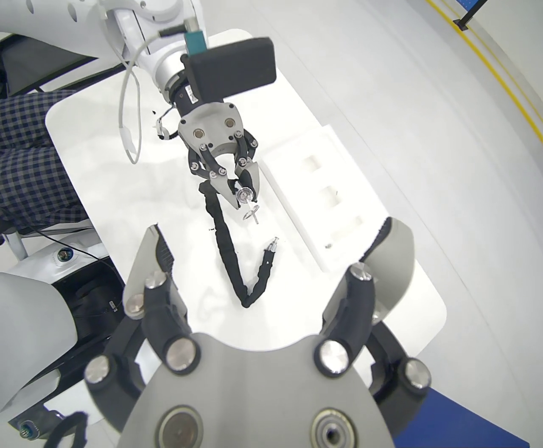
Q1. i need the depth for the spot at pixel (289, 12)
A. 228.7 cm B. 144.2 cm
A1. B. 144.2 cm

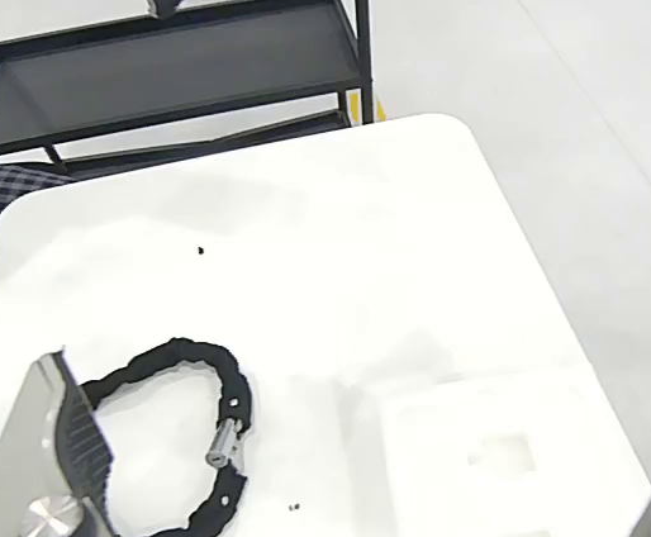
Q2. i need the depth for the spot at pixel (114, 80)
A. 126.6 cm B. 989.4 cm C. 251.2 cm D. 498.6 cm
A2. A. 126.6 cm

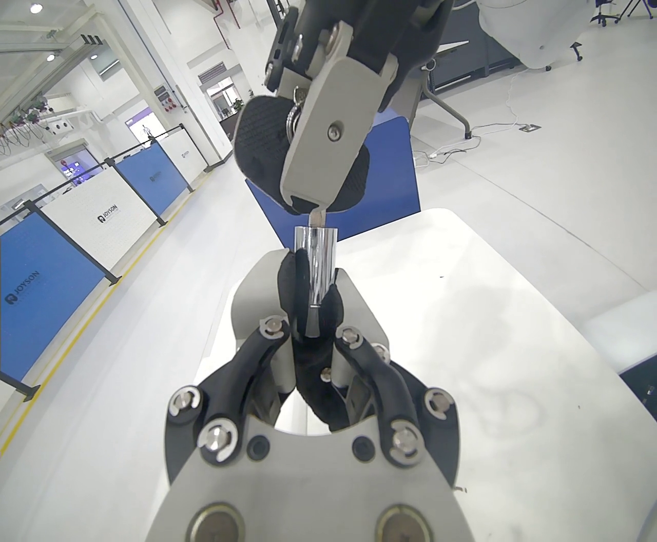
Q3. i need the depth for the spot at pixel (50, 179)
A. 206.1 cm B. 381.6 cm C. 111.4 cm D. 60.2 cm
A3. B. 381.6 cm

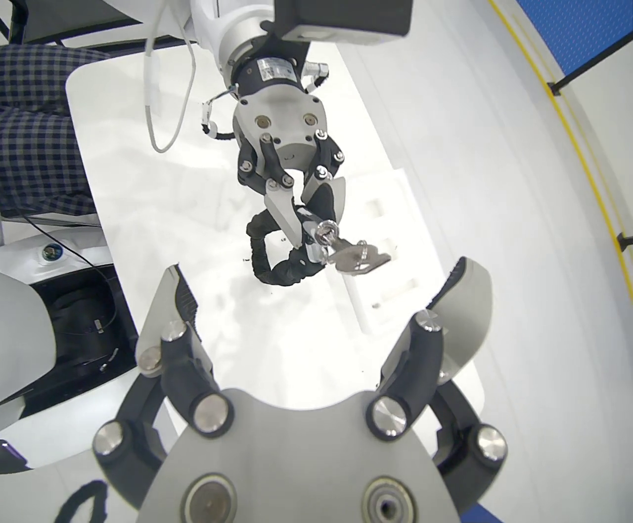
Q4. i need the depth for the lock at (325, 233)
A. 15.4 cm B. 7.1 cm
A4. A. 15.4 cm

